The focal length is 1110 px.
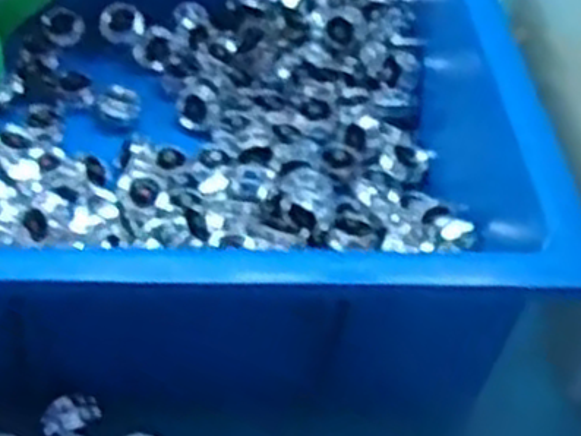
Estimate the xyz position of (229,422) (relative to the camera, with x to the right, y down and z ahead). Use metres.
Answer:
(-0.027, 0.087, 0.479)

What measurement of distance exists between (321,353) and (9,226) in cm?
15.8

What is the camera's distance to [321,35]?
647 millimetres

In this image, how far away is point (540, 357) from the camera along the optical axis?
529mm

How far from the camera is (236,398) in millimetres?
479

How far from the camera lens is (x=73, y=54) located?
25.57 inches

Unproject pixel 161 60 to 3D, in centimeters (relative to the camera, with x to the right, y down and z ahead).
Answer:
(-7.6, -9.2, 64.2)

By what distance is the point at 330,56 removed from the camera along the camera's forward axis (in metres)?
0.64

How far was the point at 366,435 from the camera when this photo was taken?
494 mm

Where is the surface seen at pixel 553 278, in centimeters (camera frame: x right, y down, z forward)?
(9.9, 2.2, 44.1)

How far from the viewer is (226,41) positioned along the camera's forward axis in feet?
2.13

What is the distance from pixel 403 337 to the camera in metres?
0.49

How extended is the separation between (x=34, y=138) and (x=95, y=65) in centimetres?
8.6

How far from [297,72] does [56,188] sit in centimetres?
16.3

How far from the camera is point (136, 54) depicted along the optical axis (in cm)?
64.4
